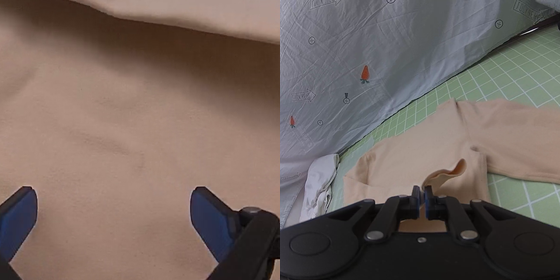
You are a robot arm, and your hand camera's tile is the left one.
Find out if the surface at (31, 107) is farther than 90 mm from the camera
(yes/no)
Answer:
yes
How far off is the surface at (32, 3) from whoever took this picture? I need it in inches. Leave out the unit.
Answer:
7.8
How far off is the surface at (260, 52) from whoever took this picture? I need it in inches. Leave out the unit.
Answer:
8.6
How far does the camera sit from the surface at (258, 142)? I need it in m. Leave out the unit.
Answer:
0.202
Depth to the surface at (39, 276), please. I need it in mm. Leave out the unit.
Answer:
157
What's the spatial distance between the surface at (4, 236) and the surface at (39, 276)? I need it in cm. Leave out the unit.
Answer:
6.9
